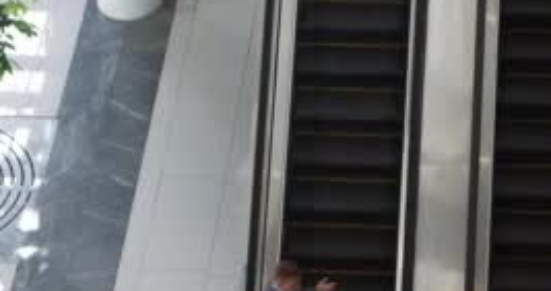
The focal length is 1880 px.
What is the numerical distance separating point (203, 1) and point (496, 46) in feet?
16.3

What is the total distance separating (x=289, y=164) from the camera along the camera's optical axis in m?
13.3

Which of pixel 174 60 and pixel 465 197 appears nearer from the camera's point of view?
pixel 465 197

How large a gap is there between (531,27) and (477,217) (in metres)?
1.99

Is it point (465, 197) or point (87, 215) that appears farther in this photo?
point (87, 215)

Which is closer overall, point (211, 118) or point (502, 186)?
point (502, 186)

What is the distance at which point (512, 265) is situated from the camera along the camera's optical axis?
12.7 metres

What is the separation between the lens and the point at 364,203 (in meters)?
13.1

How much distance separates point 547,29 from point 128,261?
376cm

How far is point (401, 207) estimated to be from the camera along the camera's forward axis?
12560 mm

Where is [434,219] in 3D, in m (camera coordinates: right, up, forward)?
(1.03, -0.48, 12.16)

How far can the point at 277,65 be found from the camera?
43.3 feet

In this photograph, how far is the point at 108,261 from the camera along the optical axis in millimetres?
14743

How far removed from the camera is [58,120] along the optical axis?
52.8 ft

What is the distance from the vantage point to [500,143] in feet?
42.7

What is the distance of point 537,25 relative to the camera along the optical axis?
13.5 m

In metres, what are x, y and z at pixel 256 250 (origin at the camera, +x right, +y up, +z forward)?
(-0.13, -0.71, 12.66)

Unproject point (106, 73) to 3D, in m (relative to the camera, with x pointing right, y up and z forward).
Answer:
(-1.48, 0.63, 16.53)

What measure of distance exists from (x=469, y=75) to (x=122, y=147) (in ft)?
13.6

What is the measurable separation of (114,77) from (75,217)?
5.76 ft

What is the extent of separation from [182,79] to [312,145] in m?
3.13
